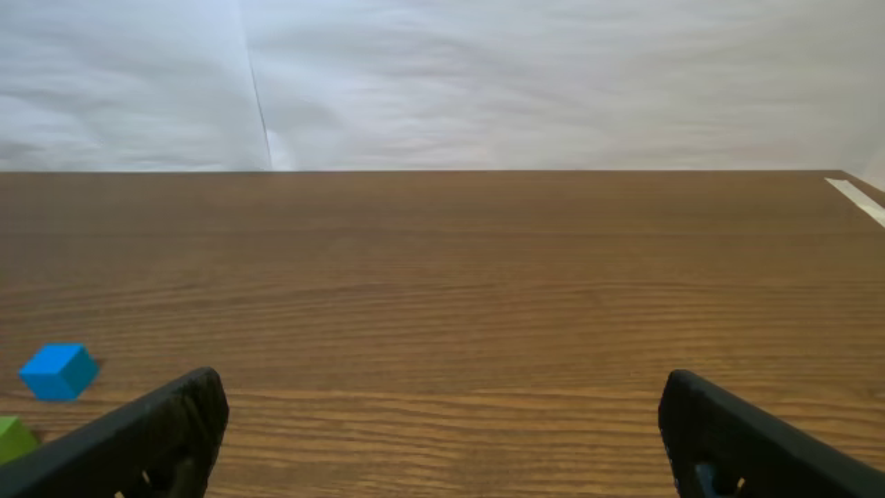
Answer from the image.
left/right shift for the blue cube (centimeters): 25.4 left
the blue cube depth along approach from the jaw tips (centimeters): 14.6
